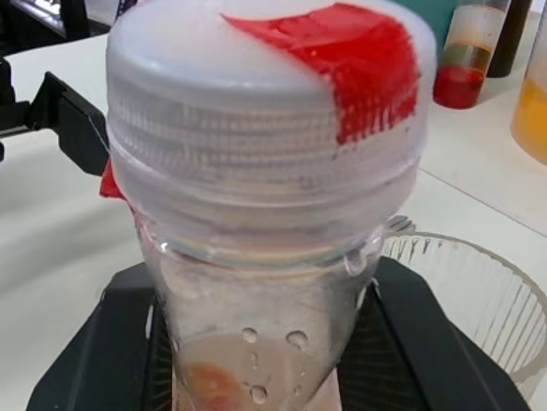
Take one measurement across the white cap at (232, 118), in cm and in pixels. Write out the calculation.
Real span: about 3.6 cm
Opposite edges: (108, 118), (425, 118)
Span in pixels = 425 - 108 = 317 px
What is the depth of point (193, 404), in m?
0.083
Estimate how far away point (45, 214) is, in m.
0.373
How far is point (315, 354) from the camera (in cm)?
7.4
